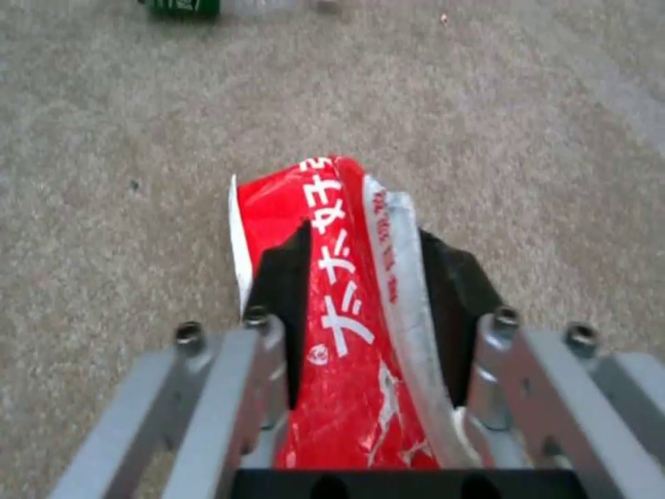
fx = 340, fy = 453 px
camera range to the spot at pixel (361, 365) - 14 centimeters
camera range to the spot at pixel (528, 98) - 27 centimeters
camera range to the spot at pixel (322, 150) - 21 centimeters
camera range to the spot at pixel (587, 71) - 30 centimeters
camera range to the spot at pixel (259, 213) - 17 centimeters
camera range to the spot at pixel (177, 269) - 17 centimeters
